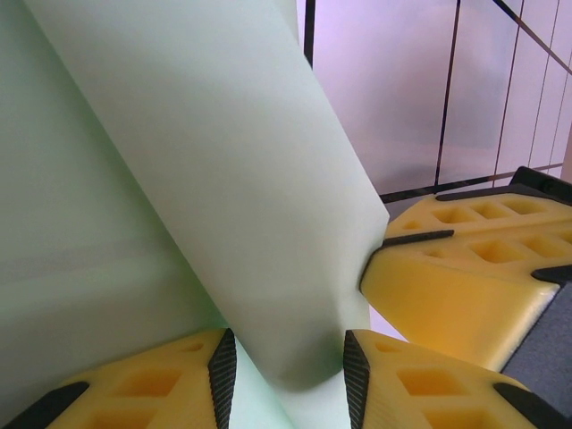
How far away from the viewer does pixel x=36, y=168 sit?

around 2.4 inches

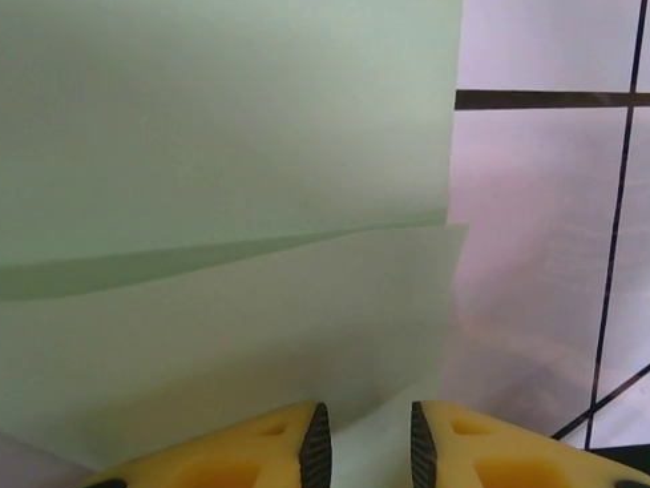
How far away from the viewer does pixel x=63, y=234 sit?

around 2.6 inches

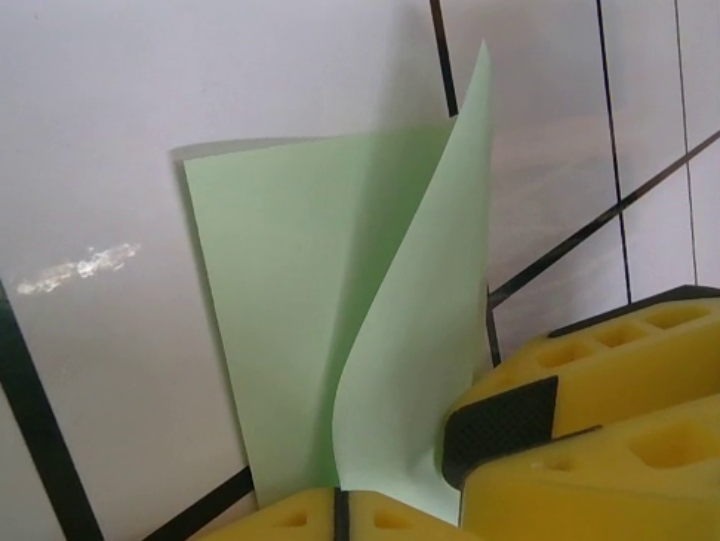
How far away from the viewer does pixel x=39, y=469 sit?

around 2.5 inches

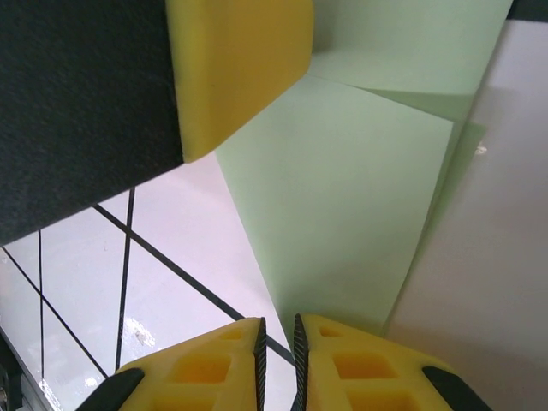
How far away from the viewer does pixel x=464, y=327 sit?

around 2.9 inches

